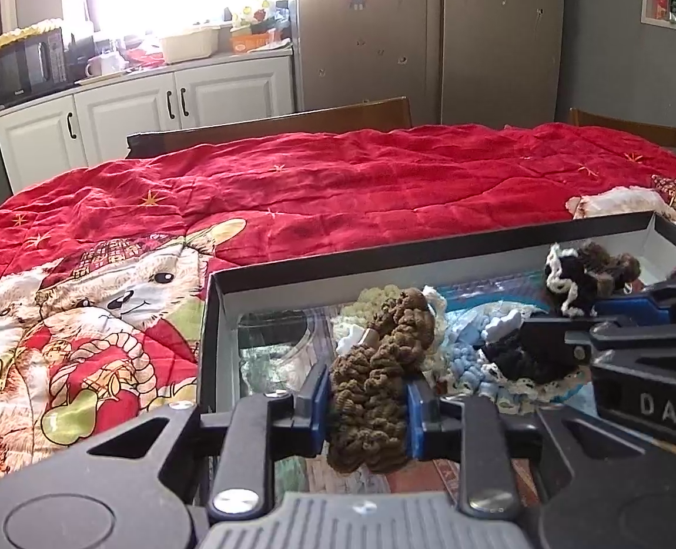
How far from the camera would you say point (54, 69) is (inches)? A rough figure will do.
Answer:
53
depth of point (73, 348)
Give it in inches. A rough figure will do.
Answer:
9
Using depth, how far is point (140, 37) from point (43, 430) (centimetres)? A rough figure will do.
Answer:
201
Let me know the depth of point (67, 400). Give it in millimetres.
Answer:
200
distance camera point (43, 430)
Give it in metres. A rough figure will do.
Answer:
0.18
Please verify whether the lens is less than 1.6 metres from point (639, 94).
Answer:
yes
